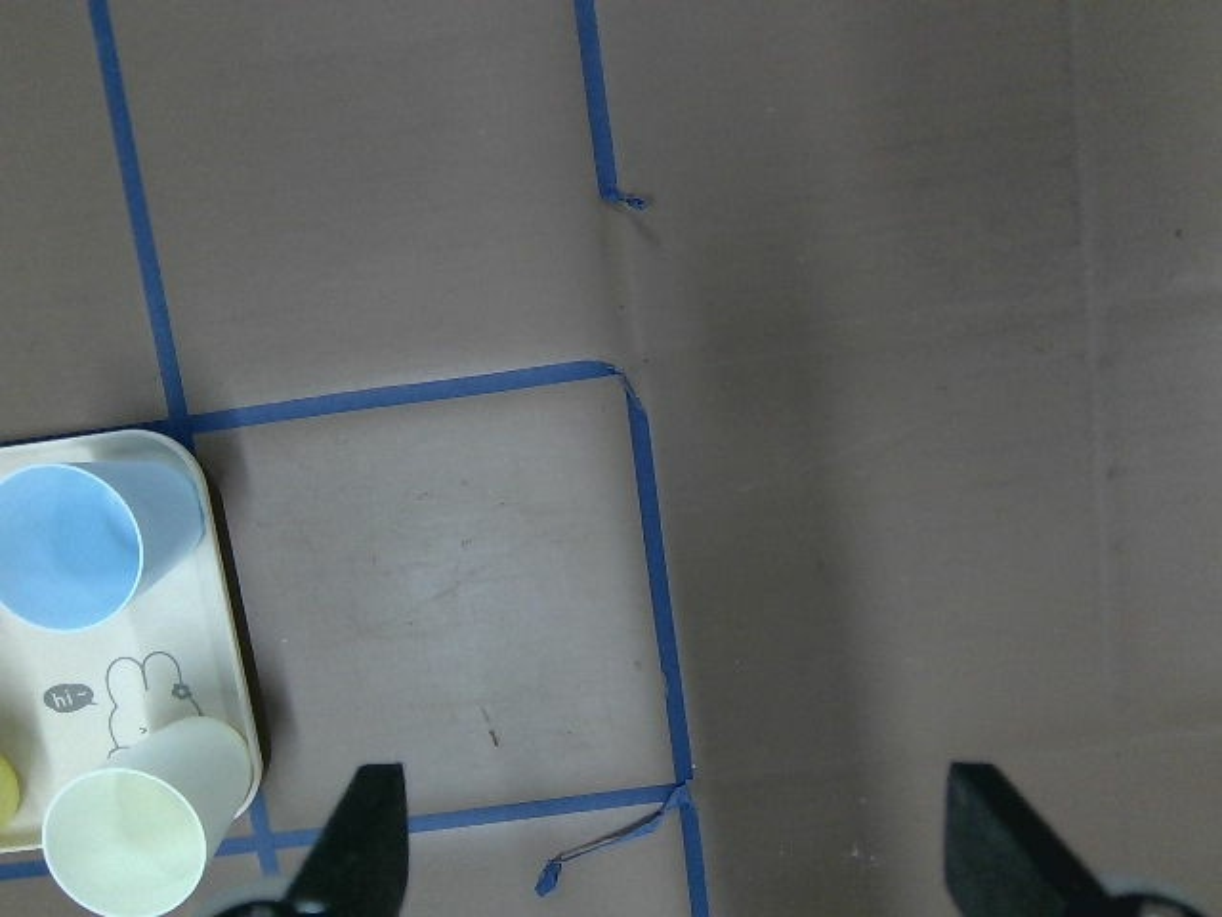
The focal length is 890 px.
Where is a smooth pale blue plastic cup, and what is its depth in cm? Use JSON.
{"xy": [90, 530], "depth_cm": 45.8}
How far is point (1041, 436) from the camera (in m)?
0.466
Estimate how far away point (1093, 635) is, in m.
0.481
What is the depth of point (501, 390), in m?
0.463
